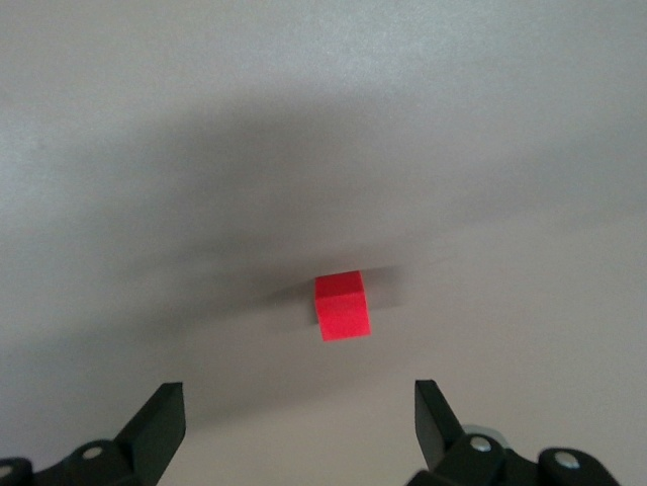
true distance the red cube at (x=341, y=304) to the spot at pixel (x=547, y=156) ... 18 cm
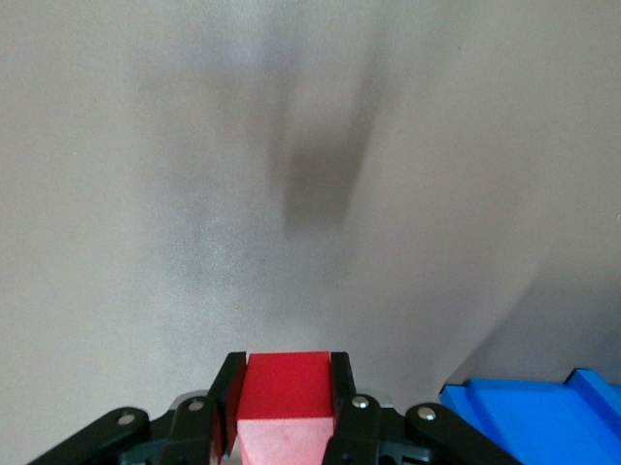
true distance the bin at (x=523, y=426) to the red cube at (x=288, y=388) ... 23 cm
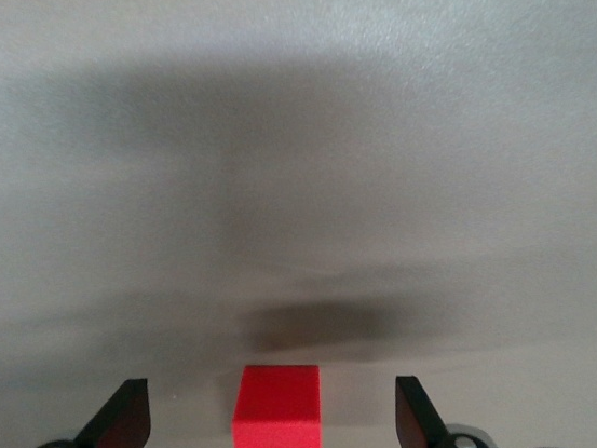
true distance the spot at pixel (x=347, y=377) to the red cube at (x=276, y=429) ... 4 cm
